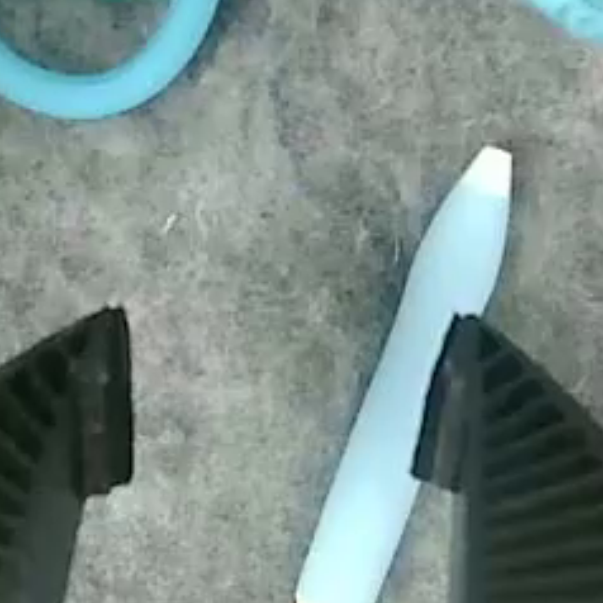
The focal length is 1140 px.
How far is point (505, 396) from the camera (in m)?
0.12
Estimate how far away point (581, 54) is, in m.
0.15
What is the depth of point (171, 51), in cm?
15.0
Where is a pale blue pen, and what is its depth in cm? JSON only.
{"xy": [452, 277], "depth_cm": 15.4}
